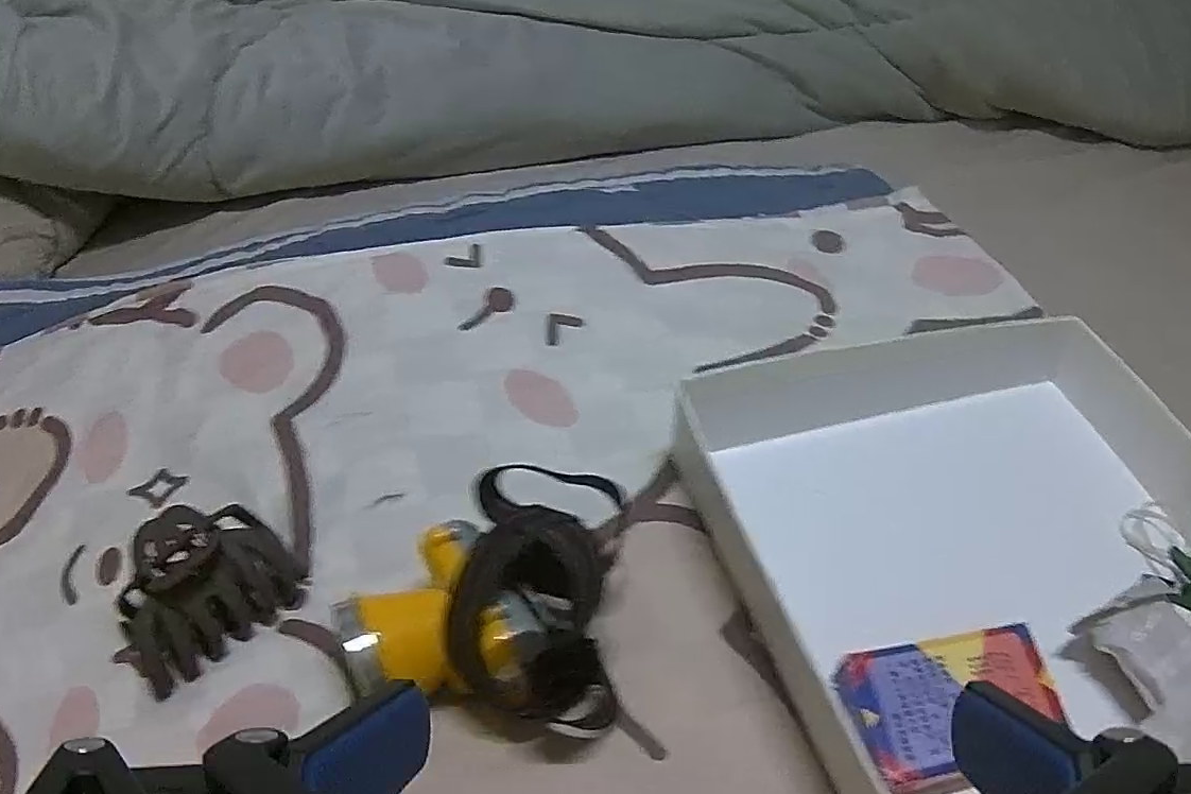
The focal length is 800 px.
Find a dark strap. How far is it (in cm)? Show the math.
Pixel: (535, 550)
Endpoints: (451, 595), (600, 601)
Apparent size = √((600 - 451)² + (601 - 595)²) = 149 px
Actual size ≈ 5.2 cm
Distance from the camera = focal length × actual size / apparent size = 800 × 5.2 / 149 = 27.9 cm
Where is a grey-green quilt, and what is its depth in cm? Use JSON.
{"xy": [164, 32], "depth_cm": 45.5}
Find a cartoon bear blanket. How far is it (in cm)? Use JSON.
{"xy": [334, 382], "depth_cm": 39.3}
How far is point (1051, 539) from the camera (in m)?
0.38
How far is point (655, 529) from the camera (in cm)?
36.4
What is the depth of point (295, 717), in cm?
27.8
